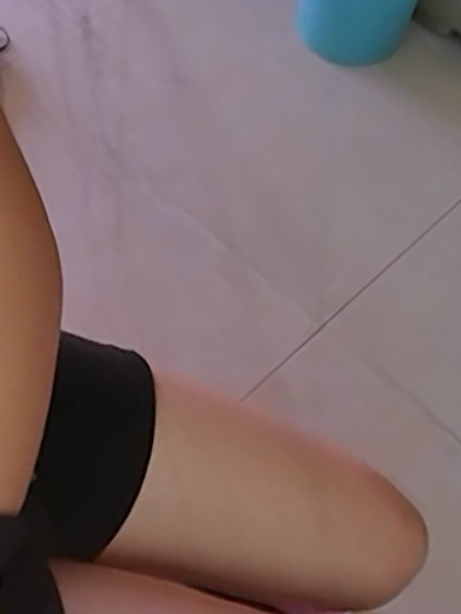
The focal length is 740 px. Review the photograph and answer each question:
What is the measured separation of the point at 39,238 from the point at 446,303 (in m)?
0.956

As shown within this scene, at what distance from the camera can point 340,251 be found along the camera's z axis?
142.0 cm

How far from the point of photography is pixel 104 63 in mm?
1931

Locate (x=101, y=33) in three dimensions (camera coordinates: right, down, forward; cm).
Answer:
(-33.9, -72.0, 192.3)

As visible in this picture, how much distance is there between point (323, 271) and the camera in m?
1.346

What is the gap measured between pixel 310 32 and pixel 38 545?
4.104 ft

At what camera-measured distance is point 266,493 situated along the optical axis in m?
0.458

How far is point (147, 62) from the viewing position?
1907 millimetres

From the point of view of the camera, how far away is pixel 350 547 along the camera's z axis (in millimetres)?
472

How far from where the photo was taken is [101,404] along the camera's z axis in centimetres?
46.2

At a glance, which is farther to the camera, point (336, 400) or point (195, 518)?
point (336, 400)

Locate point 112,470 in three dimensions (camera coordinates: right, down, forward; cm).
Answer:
(-7.2, 10.0, 44.7)

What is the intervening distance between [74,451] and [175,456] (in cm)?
6.3

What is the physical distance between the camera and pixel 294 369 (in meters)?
1.148

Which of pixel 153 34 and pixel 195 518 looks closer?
pixel 195 518

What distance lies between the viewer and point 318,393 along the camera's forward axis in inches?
44.67

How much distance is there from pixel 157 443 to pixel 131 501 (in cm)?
3.8

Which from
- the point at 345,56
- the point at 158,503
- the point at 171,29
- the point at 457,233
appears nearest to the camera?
the point at 158,503

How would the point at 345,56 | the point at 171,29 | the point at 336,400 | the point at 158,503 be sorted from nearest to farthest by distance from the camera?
1. the point at 158,503
2. the point at 336,400
3. the point at 345,56
4. the point at 171,29

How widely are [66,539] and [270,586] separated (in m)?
0.133

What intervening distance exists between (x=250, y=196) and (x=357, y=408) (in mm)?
615

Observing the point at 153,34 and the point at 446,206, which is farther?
the point at 153,34

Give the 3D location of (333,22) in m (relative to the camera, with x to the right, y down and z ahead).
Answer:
(0.191, -0.530, 1.380)
